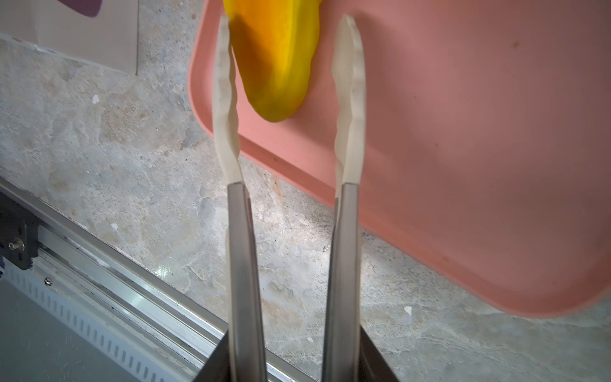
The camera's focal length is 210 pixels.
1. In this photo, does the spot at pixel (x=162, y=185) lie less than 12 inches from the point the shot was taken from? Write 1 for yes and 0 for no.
1
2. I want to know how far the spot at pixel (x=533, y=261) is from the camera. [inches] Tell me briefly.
The estimated depth of the spot at pixel (x=533, y=261) from the camera is 5.0 inches.
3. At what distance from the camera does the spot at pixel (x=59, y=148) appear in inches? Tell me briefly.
The spot at pixel (x=59, y=148) appears at a camera distance of 8.5 inches.
